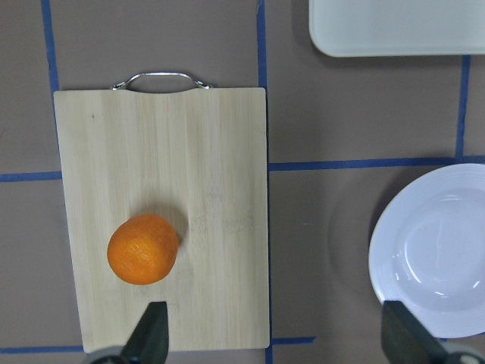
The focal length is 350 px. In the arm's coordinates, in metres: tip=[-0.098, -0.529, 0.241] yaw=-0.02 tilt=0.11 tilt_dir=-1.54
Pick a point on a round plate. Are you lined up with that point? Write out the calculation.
Round plate: pixel (427, 253)
Spot straight below the gripper: (254, 189)
Gap right in the picture ≈ 0.202 m
Gap up in the picture ≈ -0.081 m
Picture right, in the arm's axes = (cos(yaw), sin(yaw)) = (cos(-0.02), sin(-0.02)) = (1.000, -0.020)
Picture up, in the arm's axes = (-sin(yaw), cos(yaw)) = (0.020, 1.000)
Move = gap right × picture right + gap up × picture up = 0.202 × (1.000, -0.020) + (-0.081) × (0.020, 1.000) = (0.200, -0.085) m
New position = tip + move = (-0.098, -0.529) + (0.200, -0.085) = (0.102, -0.614) m
Distance to move = √(0.200² + (-0.085)²) = 0.217 m
Lined up (within 0.02 m)? 0.217 ≥ 0.02, so no
